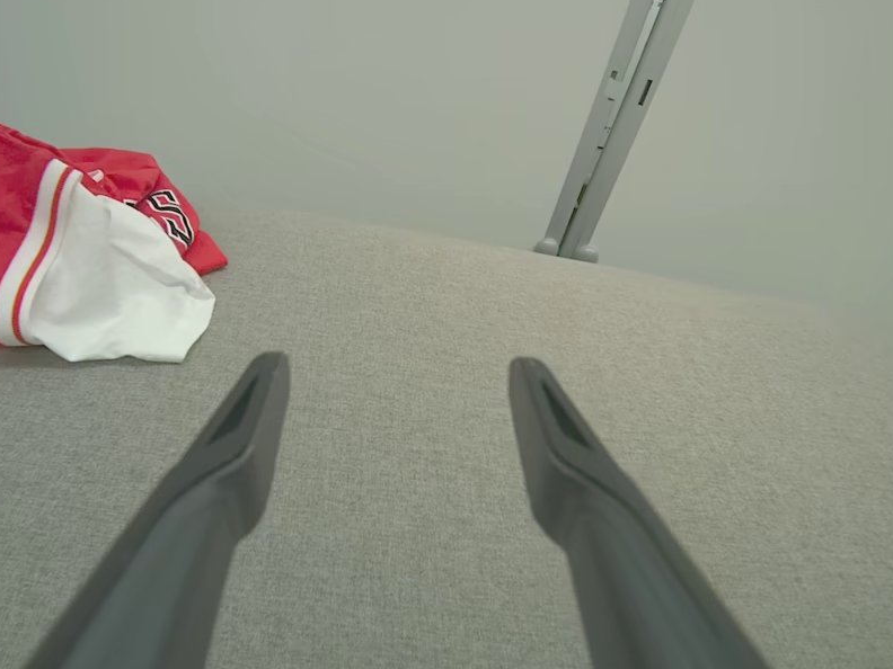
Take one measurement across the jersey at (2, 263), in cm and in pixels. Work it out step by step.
True span ≈ 11.9 cm
Opposite edges: (1, 125), (3, 346)
Apparent span = √((3 - 1)² + (346 - 125)²) = 221 px
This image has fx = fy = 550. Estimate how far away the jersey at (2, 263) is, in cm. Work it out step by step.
Distance = focal length × true span / apparent span = 550 × 11.9 / 221 = 29.6 cm
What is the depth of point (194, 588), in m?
0.067
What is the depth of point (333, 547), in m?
0.239
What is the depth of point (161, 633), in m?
0.060
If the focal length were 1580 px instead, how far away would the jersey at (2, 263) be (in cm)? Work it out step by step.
Distance = focal length × true span / apparent span = 1580 × 11.9 / 221 = 85.1 cm
